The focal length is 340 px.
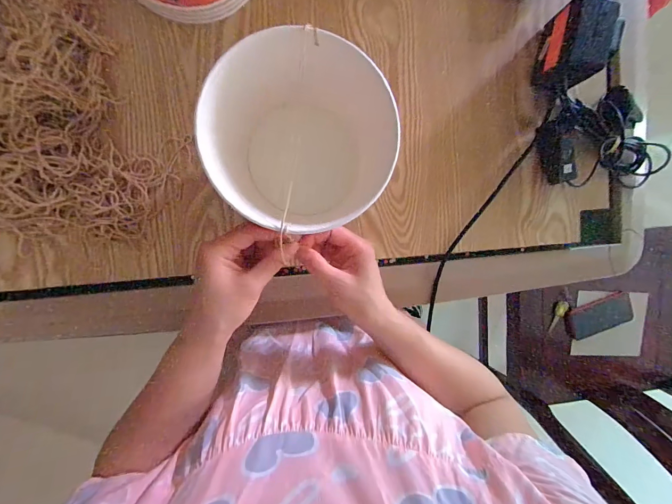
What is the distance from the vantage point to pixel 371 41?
1.328 ft

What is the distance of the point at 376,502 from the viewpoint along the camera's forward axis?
24.4 centimetres

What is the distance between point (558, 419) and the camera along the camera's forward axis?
781 millimetres

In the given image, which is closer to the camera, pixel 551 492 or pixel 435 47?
pixel 551 492

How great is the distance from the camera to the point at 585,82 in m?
0.43

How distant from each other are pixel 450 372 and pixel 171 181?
1.268ft

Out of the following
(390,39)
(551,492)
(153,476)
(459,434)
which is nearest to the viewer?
(551,492)

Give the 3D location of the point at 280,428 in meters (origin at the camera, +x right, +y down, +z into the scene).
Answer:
(-0.048, 0.154, 0.303)

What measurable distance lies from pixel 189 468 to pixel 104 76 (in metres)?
0.40

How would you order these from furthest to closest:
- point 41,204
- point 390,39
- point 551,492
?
point 390,39 → point 41,204 → point 551,492

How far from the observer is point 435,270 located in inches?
16.96

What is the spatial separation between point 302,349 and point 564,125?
0.42m

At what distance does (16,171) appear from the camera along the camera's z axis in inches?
13.46

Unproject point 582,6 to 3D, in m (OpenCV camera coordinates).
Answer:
(0.271, -0.270, 0.356)

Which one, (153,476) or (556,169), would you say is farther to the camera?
(556,169)

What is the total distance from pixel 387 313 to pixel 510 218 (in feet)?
0.73

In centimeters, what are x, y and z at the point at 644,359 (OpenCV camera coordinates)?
(74.2, 25.8, 78.7)

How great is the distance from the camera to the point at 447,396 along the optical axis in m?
0.38

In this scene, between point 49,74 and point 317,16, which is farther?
point 317,16

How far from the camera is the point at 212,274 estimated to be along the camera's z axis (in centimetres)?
29.3

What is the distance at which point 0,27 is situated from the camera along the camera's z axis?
33.5 centimetres

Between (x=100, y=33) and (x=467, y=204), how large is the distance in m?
0.45

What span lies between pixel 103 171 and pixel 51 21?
5.86 inches
